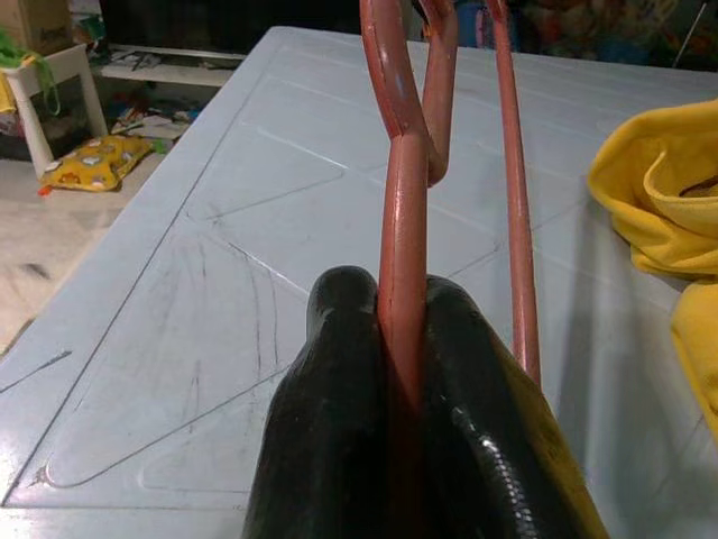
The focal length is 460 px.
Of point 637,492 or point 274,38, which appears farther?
point 274,38

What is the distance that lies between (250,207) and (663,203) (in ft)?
0.704

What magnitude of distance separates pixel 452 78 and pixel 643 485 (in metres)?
0.142

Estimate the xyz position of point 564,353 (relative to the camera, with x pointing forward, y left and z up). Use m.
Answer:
(0.195, -0.087, -0.036)

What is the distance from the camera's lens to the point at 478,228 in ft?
0.899

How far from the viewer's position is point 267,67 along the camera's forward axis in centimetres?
53.9

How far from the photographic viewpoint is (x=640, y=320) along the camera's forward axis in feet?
0.712

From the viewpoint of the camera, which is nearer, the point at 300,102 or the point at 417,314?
the point at 417,314

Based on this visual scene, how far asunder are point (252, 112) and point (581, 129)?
12.65 inches

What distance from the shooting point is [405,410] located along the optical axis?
0.069m

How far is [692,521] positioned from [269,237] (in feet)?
0.685

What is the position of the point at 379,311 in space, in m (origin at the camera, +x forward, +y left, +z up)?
(0.077, -0.003, -0.007)

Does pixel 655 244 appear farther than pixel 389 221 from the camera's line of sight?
Yes

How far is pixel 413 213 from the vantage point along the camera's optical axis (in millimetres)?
84

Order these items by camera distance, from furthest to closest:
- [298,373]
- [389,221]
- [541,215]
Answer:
1. [541,215]
2. [389,221]
3. [298,373]

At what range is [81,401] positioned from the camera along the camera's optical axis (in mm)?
157

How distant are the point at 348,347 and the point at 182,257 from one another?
18.5cm

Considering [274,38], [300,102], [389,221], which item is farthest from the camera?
[274,38]

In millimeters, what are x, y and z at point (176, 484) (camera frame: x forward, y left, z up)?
(136, 55, -64)

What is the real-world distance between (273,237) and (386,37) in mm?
171

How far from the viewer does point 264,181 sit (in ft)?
0.988

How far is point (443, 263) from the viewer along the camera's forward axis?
241 mm

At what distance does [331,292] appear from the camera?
0.268 ft
